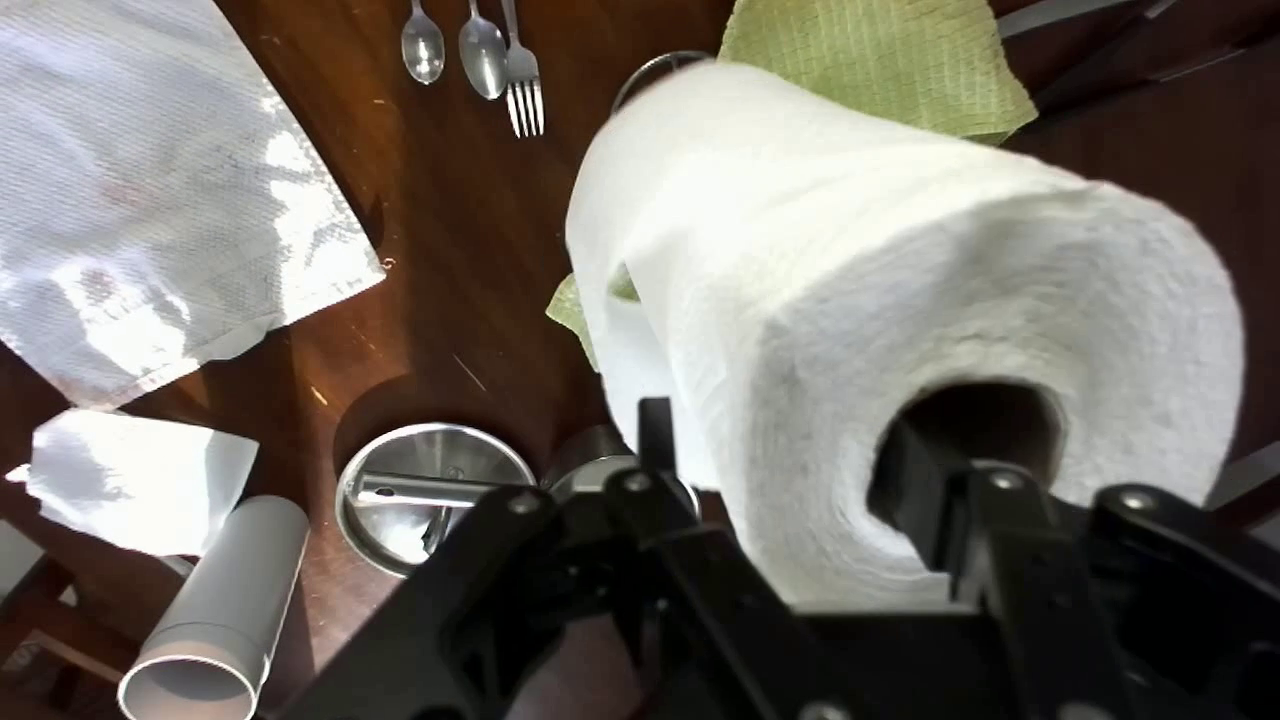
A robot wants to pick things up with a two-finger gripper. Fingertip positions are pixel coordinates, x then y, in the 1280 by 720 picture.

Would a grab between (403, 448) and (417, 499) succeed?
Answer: Yes

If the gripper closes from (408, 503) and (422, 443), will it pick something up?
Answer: Yes

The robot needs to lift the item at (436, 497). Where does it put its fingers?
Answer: [[363, 452], [389, 509]]

